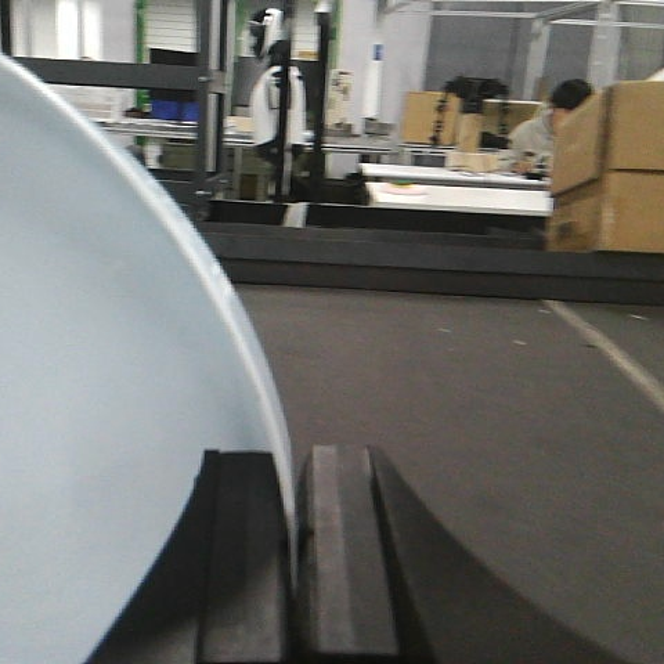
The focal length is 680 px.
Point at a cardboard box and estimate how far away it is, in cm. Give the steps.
Pixel: (642, 155)
Edge pixels: (638, 82), (638, 251)
Size in the image = 251 - 82 = 169 px
Real size ~ 26.1 cm
Distance from the camera = focal length * real size / size in the image = 680 * 26.1 / 169 = 105.0 cm
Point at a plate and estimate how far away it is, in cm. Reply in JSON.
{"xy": [53, 349], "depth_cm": 14.9}
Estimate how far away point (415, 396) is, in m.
0.76
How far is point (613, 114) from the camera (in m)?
1.08
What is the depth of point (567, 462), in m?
0.64
